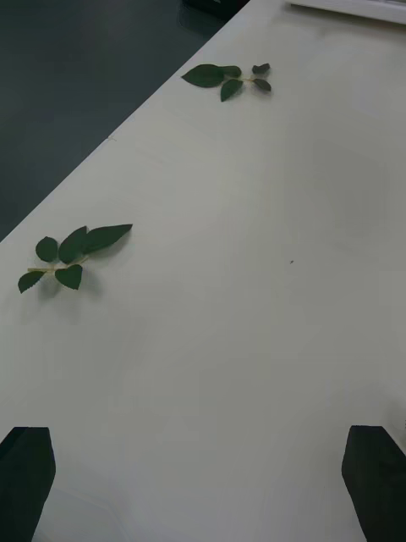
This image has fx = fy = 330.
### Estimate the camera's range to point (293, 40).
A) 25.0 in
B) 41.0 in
A) 25.0 in

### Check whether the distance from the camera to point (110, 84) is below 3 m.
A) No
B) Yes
B) Yes

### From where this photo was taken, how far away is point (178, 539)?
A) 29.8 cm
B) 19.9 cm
A) 29.8 cm

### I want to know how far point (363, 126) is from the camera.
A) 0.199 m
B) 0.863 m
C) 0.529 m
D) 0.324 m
C) 0.529 m

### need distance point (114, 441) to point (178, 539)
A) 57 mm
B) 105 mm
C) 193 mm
B) 105 mm

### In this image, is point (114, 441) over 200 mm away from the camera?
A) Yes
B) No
A) Yes

